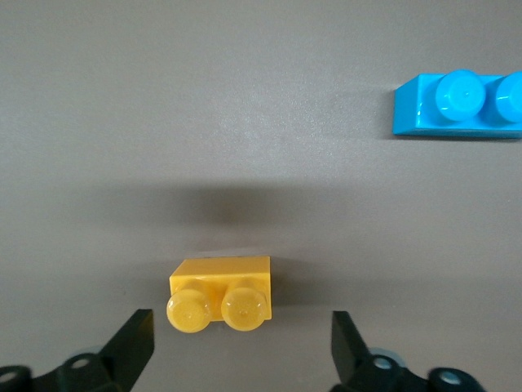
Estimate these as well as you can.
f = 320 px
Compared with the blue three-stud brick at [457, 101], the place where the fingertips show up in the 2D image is lower.
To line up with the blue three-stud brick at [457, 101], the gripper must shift right.
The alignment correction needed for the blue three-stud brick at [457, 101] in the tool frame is 111 mm right and 113 mm up.
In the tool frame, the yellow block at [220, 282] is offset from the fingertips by 16 mm left, 8 mm up and 32 mm forward.
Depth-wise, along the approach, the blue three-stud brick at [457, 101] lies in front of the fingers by 10 mm.
